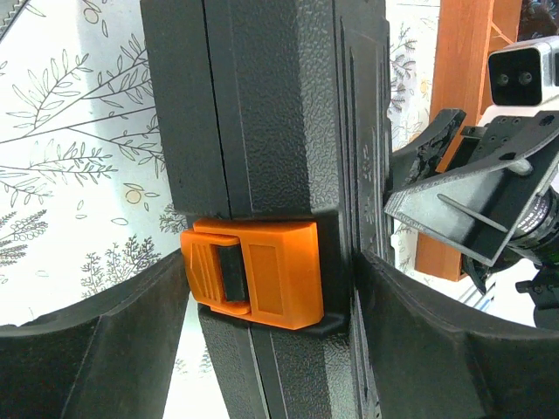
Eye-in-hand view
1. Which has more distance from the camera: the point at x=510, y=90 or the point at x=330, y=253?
It would be the point at x=510, y=90.
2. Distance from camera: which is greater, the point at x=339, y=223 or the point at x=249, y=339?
That's the point at x=249, y=339.
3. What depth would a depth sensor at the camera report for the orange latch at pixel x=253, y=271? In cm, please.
It's roughly 11.6 centimeters from the lens.
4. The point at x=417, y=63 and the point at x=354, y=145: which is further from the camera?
The point at x=417, y=63 is further away.
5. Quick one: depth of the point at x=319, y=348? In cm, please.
Approximately 11.9 centimeters.
